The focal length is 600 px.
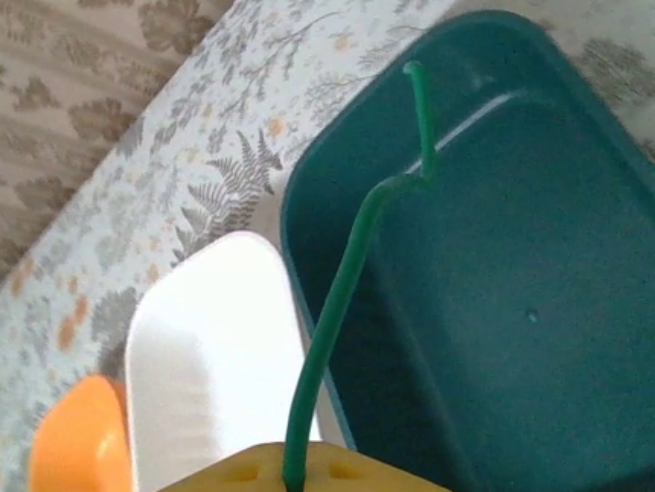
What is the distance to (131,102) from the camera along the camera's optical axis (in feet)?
1.982

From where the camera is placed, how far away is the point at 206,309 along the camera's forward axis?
43.8 cm

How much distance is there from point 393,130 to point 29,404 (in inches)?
22.59

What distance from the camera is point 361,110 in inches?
12.02

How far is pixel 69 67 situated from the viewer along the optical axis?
54.6cm

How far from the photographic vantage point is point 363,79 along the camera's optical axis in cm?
39.5

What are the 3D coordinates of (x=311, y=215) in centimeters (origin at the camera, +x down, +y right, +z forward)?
(-1.7, -0.9, 33.4)

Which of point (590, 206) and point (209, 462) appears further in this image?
point (209, 462)

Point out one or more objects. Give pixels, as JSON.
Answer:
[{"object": "thin green wire", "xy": [346, 273]}]

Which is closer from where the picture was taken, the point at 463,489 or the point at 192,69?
the point at 463,489

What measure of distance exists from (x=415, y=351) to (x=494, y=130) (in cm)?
12.4

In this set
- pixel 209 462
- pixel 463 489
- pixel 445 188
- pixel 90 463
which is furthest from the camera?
pixel 90 463

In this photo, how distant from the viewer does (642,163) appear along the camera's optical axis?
0.683 feet

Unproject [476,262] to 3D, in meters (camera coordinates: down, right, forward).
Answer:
(0.009, 0.076, 0.313)

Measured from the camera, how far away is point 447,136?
1.089ft

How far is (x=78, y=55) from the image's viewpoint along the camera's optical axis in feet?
1.762

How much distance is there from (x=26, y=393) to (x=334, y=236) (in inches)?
20.60

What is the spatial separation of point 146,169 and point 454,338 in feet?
1.227
